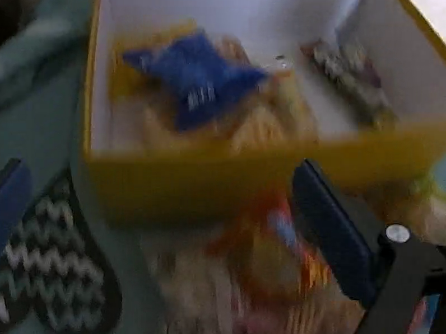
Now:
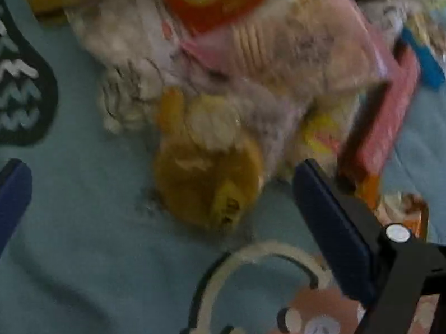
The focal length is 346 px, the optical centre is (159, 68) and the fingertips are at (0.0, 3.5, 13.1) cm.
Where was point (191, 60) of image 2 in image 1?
out of view
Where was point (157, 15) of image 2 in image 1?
[229, 286]
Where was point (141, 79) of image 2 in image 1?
out of view
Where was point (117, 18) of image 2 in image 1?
[193, 276]
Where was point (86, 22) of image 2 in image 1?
[161, 264]
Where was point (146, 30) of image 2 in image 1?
[217, 296]
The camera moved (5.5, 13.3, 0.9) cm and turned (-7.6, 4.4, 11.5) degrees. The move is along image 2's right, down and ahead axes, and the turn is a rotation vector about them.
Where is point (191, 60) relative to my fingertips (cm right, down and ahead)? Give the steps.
Match in image 1: out of view, so can't triangulate
Depth by eye ≈ 17.8 cm
Right of the camera = (x − centre x) × depth ÷ focal length = (191 − 159) × 17.8 ÷ 346 = 1.6 cm
Down from the camera = (y − centre y) × depth ÷ focal length = (60 − 68) × 17.8 ÷ 346 = -0.4 cm
Offset = (right, down, depth) − fingertips = (1.6, -0.4, 17.8) − (0.0, 3.5, 13.1) = (1.6, -3.9, 4.7) cm
Between the fingers? no
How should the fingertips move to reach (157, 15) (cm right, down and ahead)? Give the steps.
Match in image 1: (229, 286)
Lens distortion: too large to triangulate
Depth by eye ≈ 19.5 cm
Right of the camera = (x − centre x) × depth ÷ focal length = (157 − 159) × 19.5 ÷ 346 = -0.1 cm
Down from the camera = (y − centre y) × depth ÷ focal length = (15 − 68) × 19.5 ÷ 346 = -3.0 cm
Offset = (right, down, depth) − fingertips = (-0.1, -3.0, 19.5) − (0.0, 3.5, 13.1) = (-0.1, -6.5, 6.4) cm
Between the fingers? no
